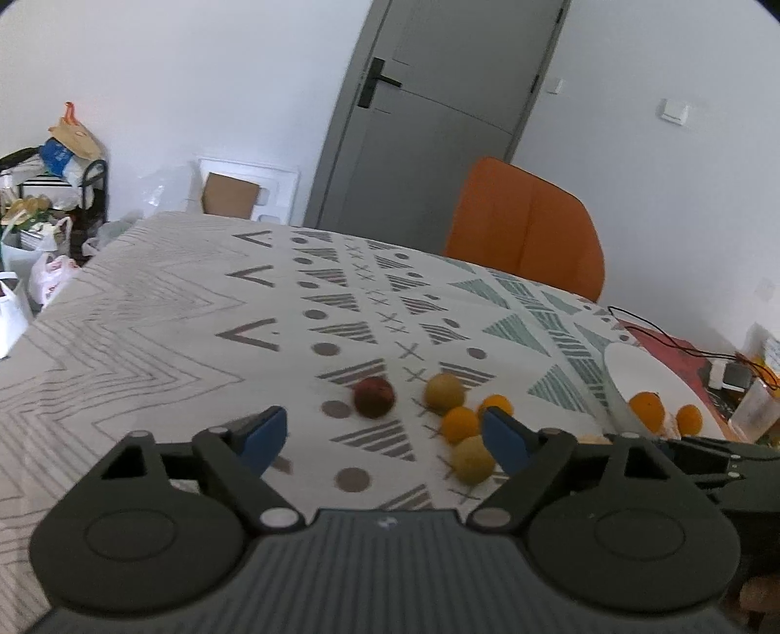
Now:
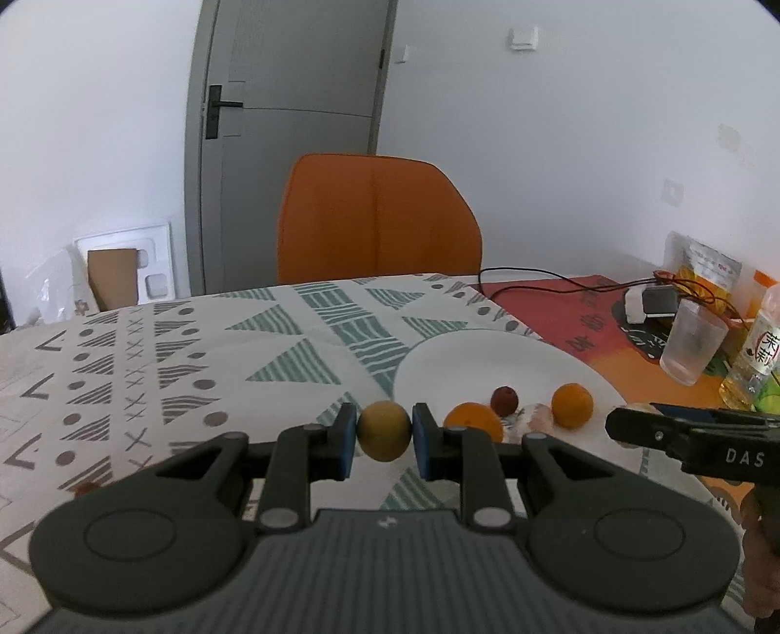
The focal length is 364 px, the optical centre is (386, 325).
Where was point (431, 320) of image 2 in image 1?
[591, 332]
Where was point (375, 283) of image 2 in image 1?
[544, 288]
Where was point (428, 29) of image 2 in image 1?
[585, 72]
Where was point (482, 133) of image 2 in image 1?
[616, 185]
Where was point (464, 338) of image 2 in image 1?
[630, 350]
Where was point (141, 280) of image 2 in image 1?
[255, 216]
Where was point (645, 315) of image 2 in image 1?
[722, 384]
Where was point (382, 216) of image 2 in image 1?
[532, 232]
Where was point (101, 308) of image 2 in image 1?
hidden
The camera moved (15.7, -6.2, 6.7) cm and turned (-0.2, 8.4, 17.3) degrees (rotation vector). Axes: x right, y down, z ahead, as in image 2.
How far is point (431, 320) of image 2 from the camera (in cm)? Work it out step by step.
Match in image 1: (591, 332)
Lens distortion: too large to triangulate
Estimated depth ≈ 42.0 cm
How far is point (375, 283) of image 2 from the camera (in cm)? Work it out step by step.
Match in image 1: (544, 288)
Lens distortion: too large to triangulate
Estimated depth ≈ 49.5 cm
